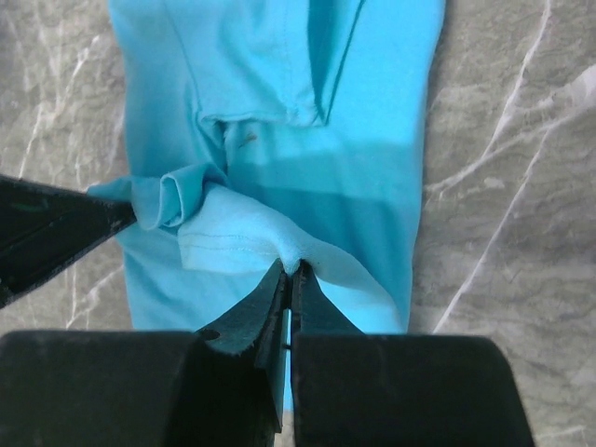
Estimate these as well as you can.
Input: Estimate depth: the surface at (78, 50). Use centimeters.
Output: That's 27.0 centimeters.
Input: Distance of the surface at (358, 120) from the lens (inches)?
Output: About 7.4 inches.
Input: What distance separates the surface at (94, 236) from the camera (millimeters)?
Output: Roughly 219 millimeters from the viewpoint.
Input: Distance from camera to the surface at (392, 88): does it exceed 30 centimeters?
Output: no
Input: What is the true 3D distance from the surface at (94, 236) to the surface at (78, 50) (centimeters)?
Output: Around 15.1 centimeters.
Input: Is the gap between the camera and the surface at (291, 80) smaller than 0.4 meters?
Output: yes
